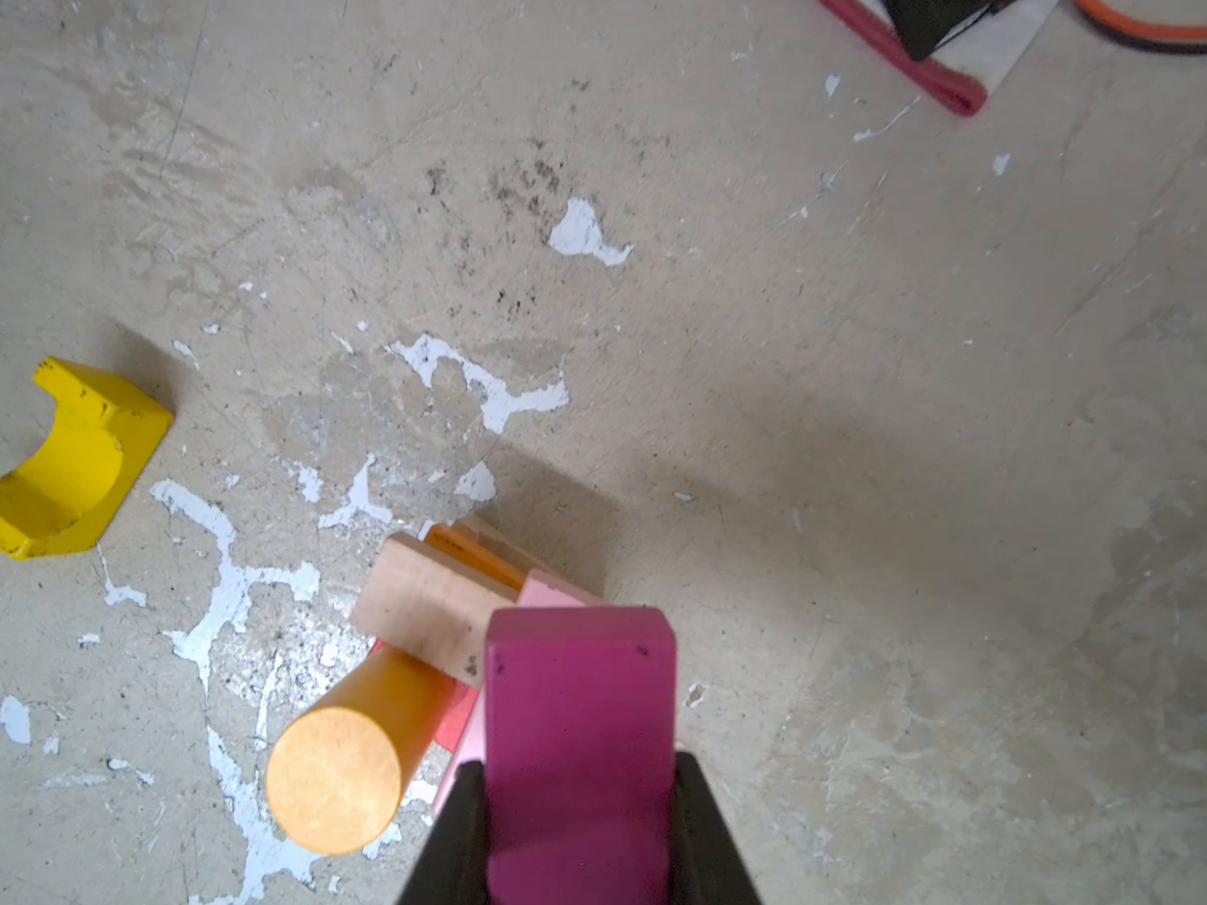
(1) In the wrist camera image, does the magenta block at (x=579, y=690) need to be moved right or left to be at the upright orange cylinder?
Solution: left
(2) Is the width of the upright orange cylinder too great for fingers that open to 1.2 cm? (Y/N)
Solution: Y
